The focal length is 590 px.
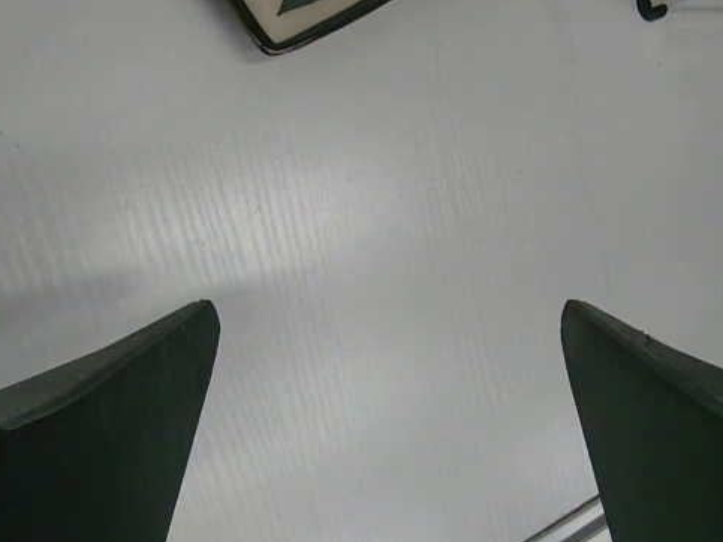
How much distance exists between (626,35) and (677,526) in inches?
14.05

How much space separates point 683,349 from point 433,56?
0.27m

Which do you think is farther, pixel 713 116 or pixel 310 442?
pixel 713 116

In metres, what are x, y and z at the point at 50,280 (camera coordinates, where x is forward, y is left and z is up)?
(0.232, 0.119, -0.004)

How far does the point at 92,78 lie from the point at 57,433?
0.19 meters

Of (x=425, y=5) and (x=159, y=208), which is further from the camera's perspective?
(x=425, y=5)

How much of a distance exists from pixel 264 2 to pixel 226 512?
0.22 meters

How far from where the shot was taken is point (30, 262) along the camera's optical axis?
22.8 centimetres

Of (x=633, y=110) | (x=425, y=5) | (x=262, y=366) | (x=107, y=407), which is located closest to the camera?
(x=107, y=407)

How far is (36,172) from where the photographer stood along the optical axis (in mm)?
227

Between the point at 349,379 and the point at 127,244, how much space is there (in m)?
0.12

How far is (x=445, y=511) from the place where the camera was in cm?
31.8

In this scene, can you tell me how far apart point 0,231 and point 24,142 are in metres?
0.03

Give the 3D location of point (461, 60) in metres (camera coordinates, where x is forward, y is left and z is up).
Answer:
(0.308, -0.054, 0.113)

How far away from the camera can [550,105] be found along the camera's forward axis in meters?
0.34

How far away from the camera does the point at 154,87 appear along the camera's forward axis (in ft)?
0.80

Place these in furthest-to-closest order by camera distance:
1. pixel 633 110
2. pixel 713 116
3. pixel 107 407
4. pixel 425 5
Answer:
pixel 713 116
pixel 633 110
pixel 425 5
pixel 107 407

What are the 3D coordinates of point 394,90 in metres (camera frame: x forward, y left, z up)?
(0.291, -0.017, 0.091)

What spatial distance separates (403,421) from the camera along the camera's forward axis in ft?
1.00

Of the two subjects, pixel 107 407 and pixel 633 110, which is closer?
pixel 107 407

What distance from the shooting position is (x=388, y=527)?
0.30 m

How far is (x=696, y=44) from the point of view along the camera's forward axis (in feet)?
1.30

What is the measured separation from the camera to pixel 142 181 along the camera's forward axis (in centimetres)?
24.4
